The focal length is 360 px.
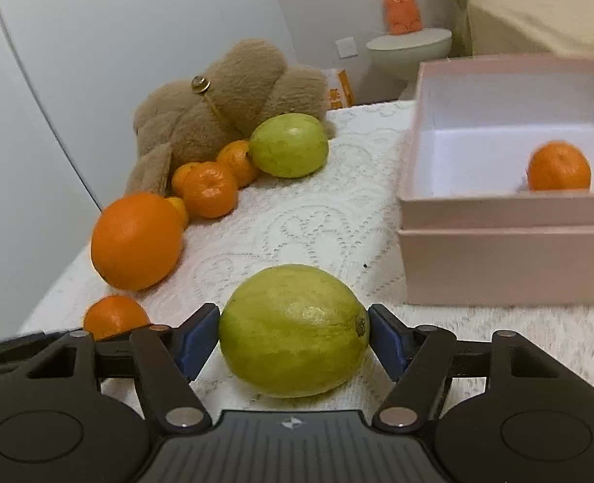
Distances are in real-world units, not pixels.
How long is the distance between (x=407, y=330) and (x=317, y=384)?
1.50 inches

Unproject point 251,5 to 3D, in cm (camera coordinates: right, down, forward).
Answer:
(-16.9, -89.1, 115.1)

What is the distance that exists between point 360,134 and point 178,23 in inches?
29.78

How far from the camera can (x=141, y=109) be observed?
33.8cm

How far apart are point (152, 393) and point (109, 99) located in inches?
29.02

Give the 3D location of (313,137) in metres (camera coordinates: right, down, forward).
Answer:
(0.014, -0.086, 0.293)

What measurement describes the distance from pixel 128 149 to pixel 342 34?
3.872 feet

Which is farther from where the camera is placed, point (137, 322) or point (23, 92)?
point (23, 92)

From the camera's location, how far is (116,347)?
0.088 m

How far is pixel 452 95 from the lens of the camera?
0.894 ft

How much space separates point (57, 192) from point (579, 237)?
683 millimetres

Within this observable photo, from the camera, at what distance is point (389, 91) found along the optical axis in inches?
60.73

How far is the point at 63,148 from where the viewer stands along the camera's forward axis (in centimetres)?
53.9

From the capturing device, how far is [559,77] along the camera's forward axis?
0.221 meters

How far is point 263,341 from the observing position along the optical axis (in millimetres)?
119

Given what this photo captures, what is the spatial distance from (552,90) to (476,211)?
0.211 metres

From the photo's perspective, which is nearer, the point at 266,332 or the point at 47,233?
the point at 266,332

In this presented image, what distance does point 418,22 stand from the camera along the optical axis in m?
1.231

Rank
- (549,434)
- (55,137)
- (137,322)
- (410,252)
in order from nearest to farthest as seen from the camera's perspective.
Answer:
(549,434) → (410,252) → (137,322) → (55,137)

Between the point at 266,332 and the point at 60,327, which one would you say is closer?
the point at 266,332

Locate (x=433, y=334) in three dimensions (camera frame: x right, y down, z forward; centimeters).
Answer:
(3.8, 2.6, 9.3)

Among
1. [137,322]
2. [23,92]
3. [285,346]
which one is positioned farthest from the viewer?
[23,92]

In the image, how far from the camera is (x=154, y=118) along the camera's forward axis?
0.329 meters
